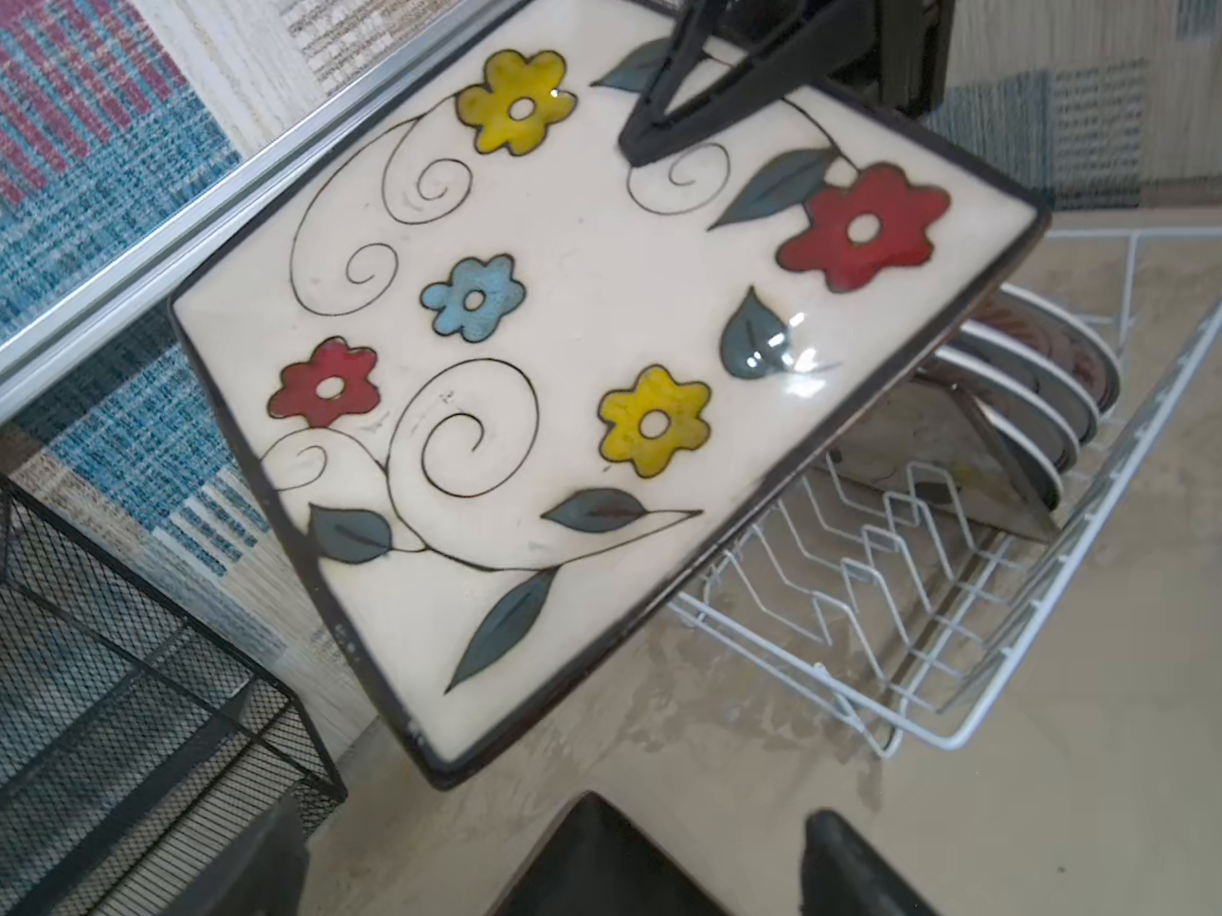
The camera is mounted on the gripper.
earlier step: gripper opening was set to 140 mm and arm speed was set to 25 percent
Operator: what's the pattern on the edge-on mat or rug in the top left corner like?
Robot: patchwork of coloured woven-look blocks
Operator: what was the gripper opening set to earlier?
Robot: the gripper opening was set to 140 mm.
Operator: The thing at x=559, y=377 — how wide is it in reality in cm?
Robot: roughly 21.1 cm
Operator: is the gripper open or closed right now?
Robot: closed on the plate's edge
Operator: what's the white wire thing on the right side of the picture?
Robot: a dish rack
